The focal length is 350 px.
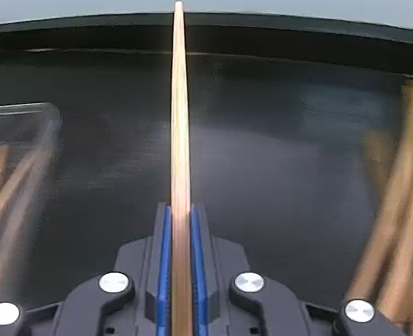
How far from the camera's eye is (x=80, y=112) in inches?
13.80

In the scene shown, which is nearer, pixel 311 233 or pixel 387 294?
pixel 387 294

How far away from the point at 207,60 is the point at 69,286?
24.6 centimetres

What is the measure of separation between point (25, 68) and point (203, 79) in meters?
0.254

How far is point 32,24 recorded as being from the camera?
39.5 centimetres

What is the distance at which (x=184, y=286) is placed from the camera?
0.113 metres

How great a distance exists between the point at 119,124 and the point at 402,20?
0.915 ft

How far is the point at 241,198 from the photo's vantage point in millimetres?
271

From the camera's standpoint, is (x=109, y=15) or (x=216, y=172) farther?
(x=109, y=15)

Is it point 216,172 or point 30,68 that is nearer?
point 216,172

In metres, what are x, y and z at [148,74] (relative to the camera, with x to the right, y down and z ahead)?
(-0.059, -0.096, 0.353)

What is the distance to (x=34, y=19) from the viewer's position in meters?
0.394

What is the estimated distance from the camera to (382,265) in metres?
0.216

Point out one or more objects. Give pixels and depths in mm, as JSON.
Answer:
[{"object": "tray", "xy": [42, 120], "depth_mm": 307}, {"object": "single chopstick", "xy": [179, 120], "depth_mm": 146}]

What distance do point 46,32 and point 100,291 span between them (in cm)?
40.6

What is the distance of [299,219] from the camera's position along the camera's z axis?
0.253 meters

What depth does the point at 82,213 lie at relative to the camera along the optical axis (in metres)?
0.294

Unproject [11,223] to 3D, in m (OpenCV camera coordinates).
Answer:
(-0.186, 0.058, 0.304)
